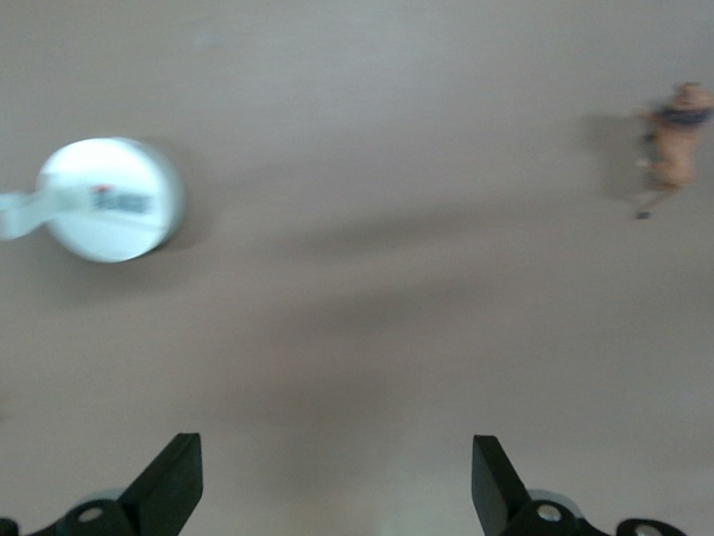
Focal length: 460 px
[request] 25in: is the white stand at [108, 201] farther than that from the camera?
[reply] no
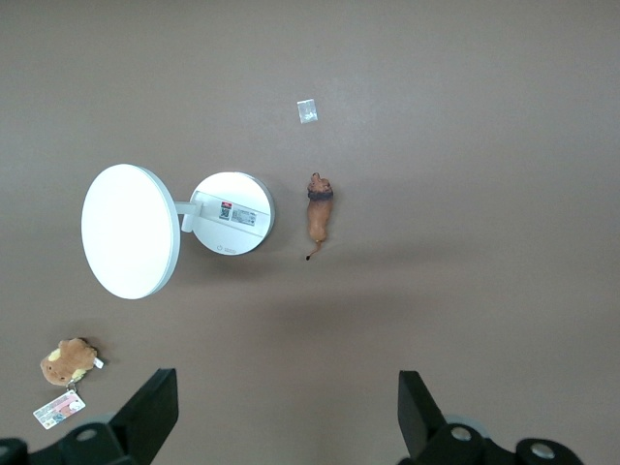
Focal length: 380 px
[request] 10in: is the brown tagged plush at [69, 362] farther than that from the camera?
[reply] yes
